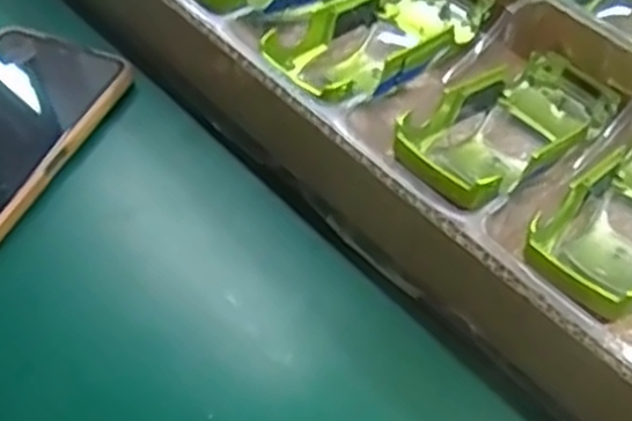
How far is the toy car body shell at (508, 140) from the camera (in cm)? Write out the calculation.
Edge pixels: (418, 177), (586, 75)
Actual size ≈ 9.4 cm
Apparent size = √((586 − 418)² + (177 − 75)²) = 197 px
Focal length ≈ 860 px
Distance = focal length × actual size ÷ apparent size = 860 × 9.4 ÷ 197 = 41.0 cm
